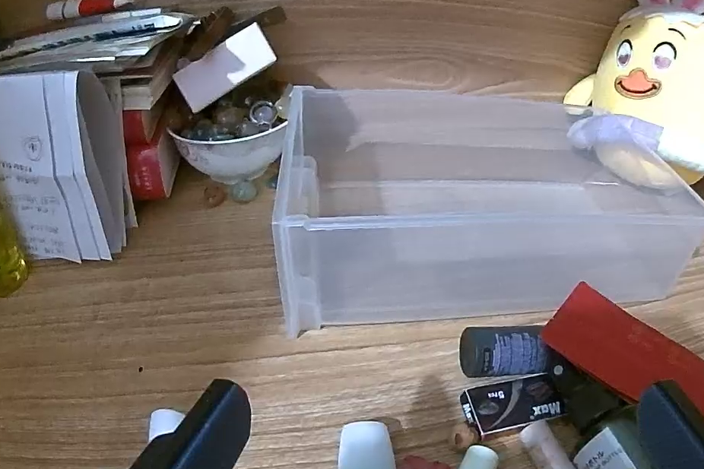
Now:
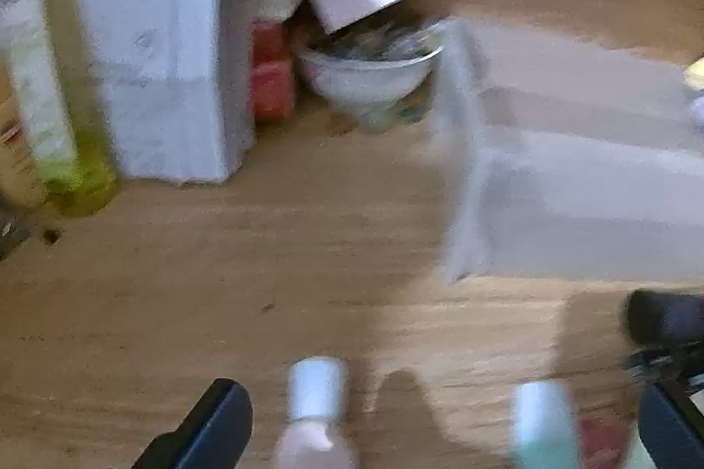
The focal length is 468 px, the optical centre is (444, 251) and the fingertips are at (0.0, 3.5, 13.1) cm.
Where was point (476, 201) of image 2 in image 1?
[289, 266]
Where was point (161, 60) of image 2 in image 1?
[45, 160]
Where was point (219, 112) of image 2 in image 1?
[95, 202]
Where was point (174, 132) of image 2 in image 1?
[65, 221]
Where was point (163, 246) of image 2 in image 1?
[63, 320]
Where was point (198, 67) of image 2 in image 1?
[73, 165]
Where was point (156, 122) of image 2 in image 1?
[50, 212]
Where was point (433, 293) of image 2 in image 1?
[276, 348]
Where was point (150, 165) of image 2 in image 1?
[52, 248]
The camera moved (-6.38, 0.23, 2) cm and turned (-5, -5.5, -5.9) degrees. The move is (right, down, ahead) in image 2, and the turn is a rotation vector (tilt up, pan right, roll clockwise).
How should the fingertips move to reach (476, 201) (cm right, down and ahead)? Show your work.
Match in image 1: (289, 266)
Lens distortion: small
With the camera's turn undone = (289, 266) rotated by (5, 5.5, 5.9) degrees = (338, 212)
Parallax in x = 338 − 476 = -138 px
Pixels from centre = 338 − 444 = -106 px
Depth = (focal length × move right − pixels from centre × move ahead) / parallax = (468 × (-6.38) − (-106) × 2) / (-138) = (-2985.84 − (-212)) / (-138) = -2773.84 / (-138) = 20.1 cm
Right of the camera = (x − centre x) × depth / focal length = (476 − 444) × 20.1 / 468 = 1.4 cm
Down from the camera = (y − centre y) × depth / focal length = (201 − 251) × 20.1 / 468 = -2.1 cm
From the fingertips = (right, down, depth) − fingertips = (1.4, -2.1, 20.1) − (0.0, 3.5, 13.1) = (1.4, -5.6, 7.0) cm
Between the fingers? no
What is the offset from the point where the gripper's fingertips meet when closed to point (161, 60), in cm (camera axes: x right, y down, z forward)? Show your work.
Match in image 1: (45, 160)
Lens distortion: too large to triangulate
Depth by eye ≈ 19.0 cm
Right of the camera ≈ -14.3 cm
Down from the camera ≈ -9.7 cm
From the fingertips = (right, down, depth) − fingertips = (-14.3, -9.7, 19.0) − (0.0, 3.5, 13.1) = (-14.3, -13.2, 5.9) cm
Between the fingers? no
